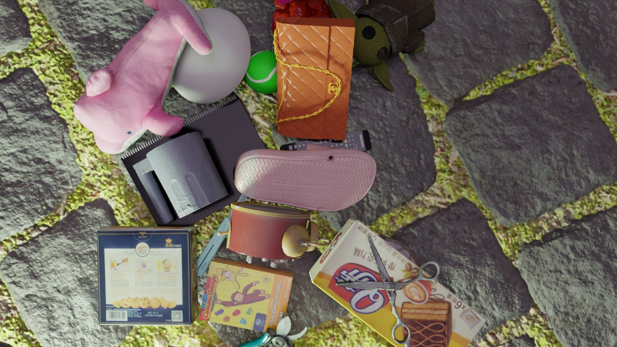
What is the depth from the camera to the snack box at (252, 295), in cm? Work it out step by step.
Edge pixels: (205, 287), (287, 304)
Physical size parallel to the image plane ~ 13.0 cm
Size in pixels = sqrt((287 - 205)**2 + (304 - 287)**2) = 84 px
Focal length ~ 440 px
Depth = focal length * physical size / size in pixels = 440 * 13.0 / 84 = 68.1 cm
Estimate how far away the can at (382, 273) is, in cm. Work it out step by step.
Edge pixels: (345, 288), (397, 240)
Physical size parallel to the image plane ~ 10.9 cm
Size in pixels = sqrt((397 - 345)**2 + (288 - 240)**2) = 71 px
Depth = focal length * physical size / size in pixels = 440 * 10.9 / 71 = 67.5 cm
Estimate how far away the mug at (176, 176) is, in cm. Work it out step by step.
Edge pixels: (147, 194), (213, 160)
Physical size parallel to the image plane ~ 11.0 cm
Size in pixels = sqrt((213 - 147)**2 + (194 - 160)**2) = 74 px
Depth = focal length * physical size / size in pixels = 440 * 11.0 / 74 = 65.4 cm
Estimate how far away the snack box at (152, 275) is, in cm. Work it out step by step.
Edge pixels: (98, 275), (196, 275)
Physical size parallel to the image plane ~ 14.9 cm
Size in pixels = 196 - 98 = 98 px
Depth = focal length * physical size / size in pixels = 440 * 14.9 / 98 = 66.9 cm
